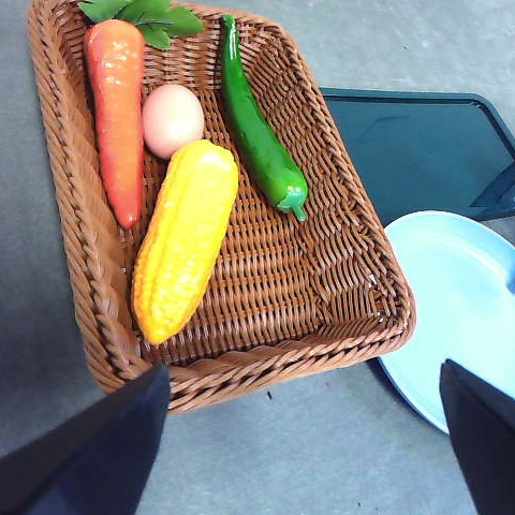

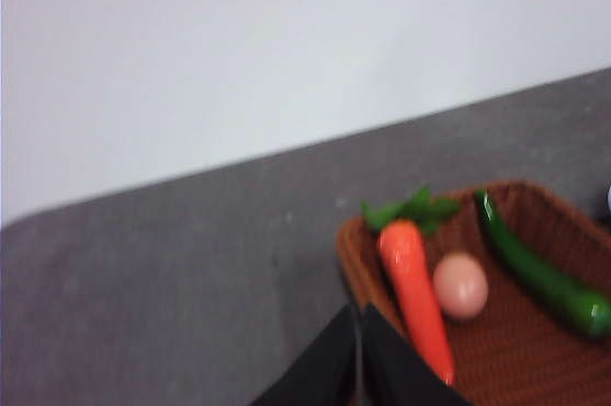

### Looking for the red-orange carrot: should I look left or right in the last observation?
Right

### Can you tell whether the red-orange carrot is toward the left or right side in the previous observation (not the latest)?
Left

